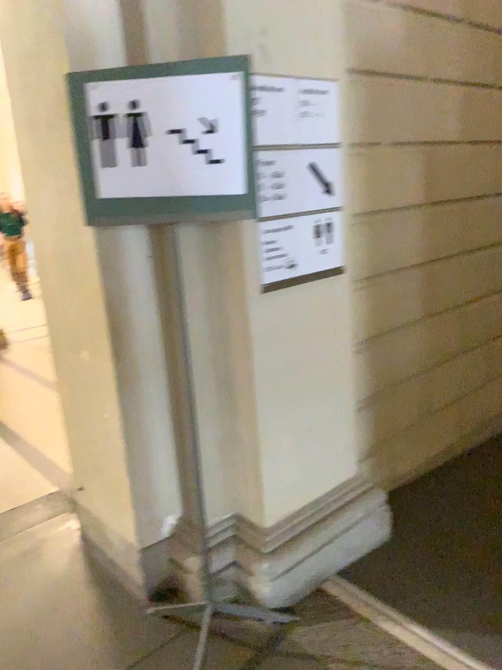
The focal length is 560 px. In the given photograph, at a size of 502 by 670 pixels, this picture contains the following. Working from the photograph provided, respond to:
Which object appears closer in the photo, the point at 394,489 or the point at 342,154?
the point at 342,154

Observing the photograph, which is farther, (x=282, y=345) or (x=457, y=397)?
(x=457, y=397)

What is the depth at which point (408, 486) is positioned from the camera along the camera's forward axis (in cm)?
288

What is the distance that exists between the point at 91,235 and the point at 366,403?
146cm

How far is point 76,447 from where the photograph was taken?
230 cm

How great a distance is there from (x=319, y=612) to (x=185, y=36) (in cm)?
198

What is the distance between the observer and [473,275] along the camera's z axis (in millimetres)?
3127

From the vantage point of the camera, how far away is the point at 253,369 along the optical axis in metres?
1.89

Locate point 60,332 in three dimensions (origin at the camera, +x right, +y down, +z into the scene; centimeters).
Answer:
(-76, 0, 220)

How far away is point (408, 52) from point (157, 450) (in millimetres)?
2008

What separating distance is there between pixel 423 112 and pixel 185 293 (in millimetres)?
1537

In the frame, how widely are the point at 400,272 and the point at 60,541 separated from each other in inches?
79.0

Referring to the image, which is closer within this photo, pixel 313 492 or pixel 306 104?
pixel 306 104

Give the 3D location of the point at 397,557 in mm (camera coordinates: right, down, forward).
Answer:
(592, 914, 2271)

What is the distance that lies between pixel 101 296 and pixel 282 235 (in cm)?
64

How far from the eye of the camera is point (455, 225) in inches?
115

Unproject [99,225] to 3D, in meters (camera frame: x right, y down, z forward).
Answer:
(-0.45, -0.32, 1.65)

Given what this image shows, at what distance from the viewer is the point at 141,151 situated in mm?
1504

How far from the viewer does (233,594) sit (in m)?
2.03

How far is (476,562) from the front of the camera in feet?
7.32

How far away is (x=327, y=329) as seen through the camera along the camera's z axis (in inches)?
83.2

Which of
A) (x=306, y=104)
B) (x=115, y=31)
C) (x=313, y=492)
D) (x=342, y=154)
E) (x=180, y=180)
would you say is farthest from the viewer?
(x=313, y=492)

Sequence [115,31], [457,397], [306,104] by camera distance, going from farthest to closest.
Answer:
[457,397] > [306,104] > [115,31]
